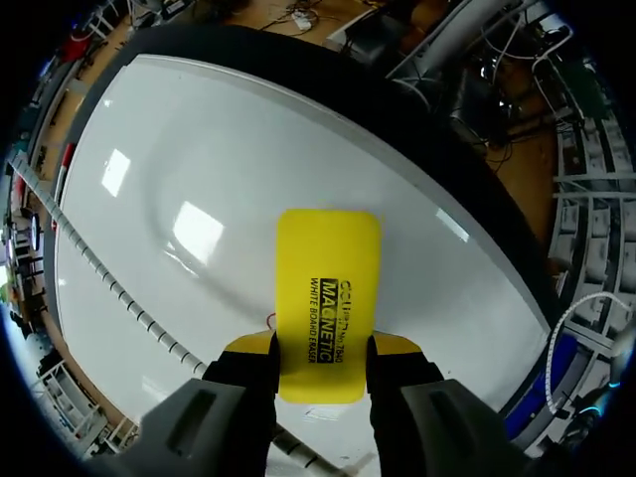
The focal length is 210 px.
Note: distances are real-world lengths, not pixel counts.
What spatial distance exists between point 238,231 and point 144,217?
97mm

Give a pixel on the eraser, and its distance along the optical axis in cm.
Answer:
[328,299], 9.5 cm

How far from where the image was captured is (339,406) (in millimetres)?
162

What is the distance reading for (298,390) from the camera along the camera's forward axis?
9.3cm

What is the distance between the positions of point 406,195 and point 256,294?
13.4cm

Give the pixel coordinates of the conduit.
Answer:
(120,292)

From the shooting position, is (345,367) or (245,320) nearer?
(345,367)

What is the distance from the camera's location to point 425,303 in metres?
0.156

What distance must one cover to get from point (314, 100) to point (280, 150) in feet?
0.164

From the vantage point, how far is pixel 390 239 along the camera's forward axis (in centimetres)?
14.9

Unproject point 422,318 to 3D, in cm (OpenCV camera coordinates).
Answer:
(8.6, 6.5, 15.8)

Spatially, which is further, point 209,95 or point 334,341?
point 209,95

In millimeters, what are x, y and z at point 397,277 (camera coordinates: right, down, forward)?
(57, 26, 152)

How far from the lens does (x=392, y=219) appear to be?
14.8 cm

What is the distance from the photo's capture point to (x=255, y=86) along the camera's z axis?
0.130 meters

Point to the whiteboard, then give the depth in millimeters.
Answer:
(200, 149), 132 millimeters

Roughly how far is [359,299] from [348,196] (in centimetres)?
7.7

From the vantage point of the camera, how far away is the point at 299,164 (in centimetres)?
14.0

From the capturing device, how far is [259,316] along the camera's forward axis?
0.147 m
